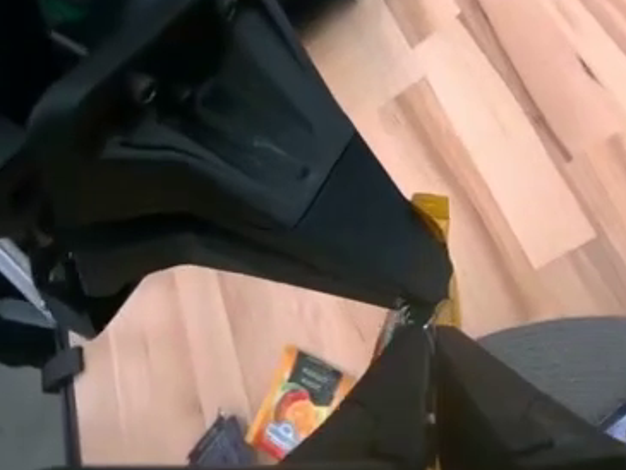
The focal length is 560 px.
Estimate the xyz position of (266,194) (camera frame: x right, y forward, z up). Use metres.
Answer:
(-0.008, 0.105, 0.007)

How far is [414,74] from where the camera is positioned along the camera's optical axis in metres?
0.42

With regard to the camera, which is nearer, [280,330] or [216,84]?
[216,84]

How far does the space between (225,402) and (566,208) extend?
28.7 centimetres

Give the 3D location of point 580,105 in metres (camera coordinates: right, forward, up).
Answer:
(0.169, 0.335, 0.082)

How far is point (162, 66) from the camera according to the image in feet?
0.33

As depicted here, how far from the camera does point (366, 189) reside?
11.4 cm

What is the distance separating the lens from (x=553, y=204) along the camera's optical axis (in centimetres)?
32.7

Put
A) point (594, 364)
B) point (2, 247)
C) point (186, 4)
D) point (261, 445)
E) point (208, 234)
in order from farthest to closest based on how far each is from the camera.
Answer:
point (2, 247) → point (261, 445) → point (594, 364) → point (208, 234) → point (186, 4)

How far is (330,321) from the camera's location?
1.309 ft

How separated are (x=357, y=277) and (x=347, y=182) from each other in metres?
0.02

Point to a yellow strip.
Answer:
(433, 208)

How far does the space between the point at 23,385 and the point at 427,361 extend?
2.26 m

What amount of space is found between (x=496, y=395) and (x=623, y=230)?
0.901 feet

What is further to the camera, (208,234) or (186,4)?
(208,234)

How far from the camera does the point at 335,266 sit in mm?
113

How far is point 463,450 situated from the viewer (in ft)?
0.25

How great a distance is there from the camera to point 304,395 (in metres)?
0.39
